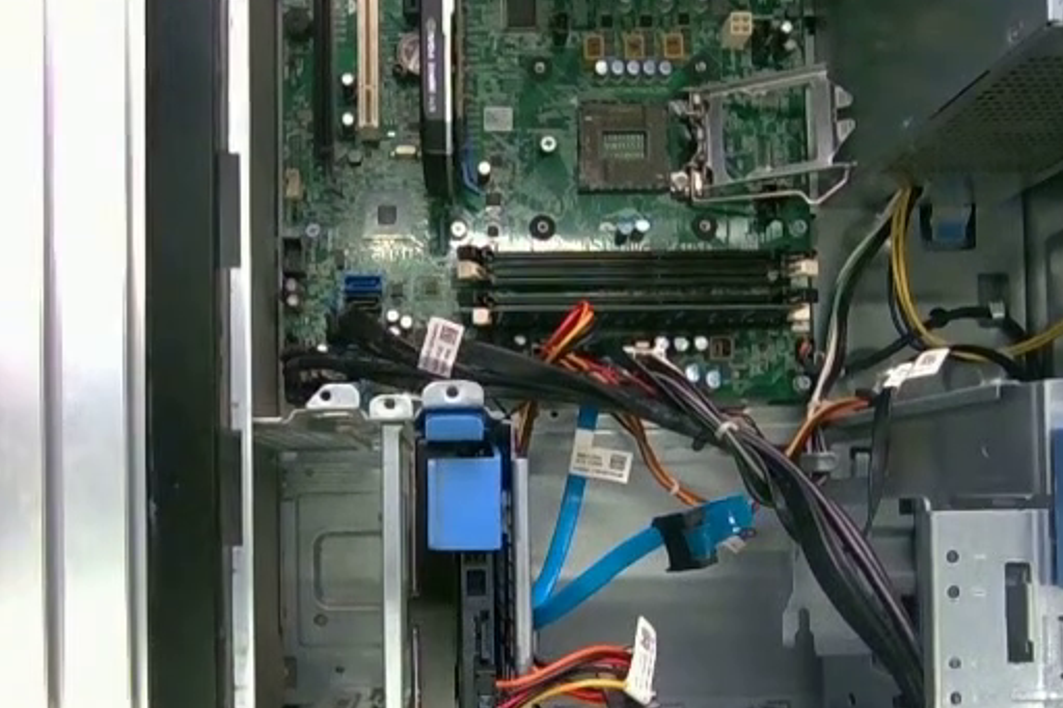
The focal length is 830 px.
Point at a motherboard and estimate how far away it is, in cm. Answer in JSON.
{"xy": [491, 133], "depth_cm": 38.0}
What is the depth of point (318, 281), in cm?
37.5
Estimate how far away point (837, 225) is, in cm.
38.9
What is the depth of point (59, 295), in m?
0.39
